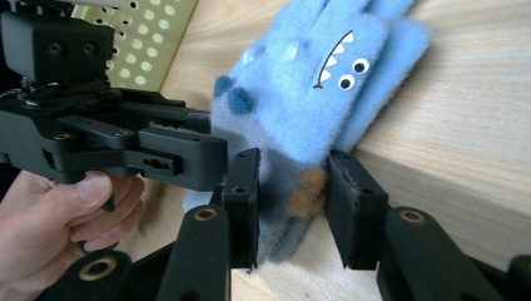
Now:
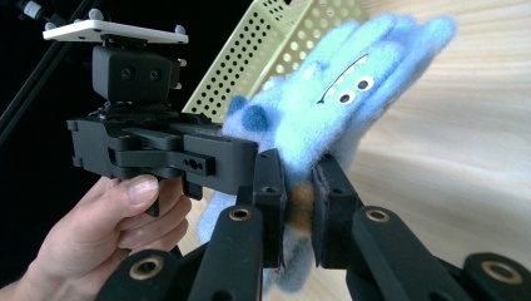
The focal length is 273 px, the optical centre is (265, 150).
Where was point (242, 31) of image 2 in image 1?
out of view
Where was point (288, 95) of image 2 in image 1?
moved
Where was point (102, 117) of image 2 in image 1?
moved
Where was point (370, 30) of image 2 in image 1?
moved
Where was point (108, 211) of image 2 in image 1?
moved
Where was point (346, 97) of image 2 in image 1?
moved
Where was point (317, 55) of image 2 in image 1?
moved
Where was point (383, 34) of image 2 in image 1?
moved
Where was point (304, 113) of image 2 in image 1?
moved
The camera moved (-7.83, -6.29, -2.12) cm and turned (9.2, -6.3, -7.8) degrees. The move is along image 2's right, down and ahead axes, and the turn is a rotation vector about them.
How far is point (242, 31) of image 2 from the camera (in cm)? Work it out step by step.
Match in image 1: out of view, so can't triangulate
Depth by eye ≈ 46.0 cm
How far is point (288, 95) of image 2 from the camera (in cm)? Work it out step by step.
Match in image 1: it moved, so can't triangulate
Depth by eye ≈ 10.2 cm
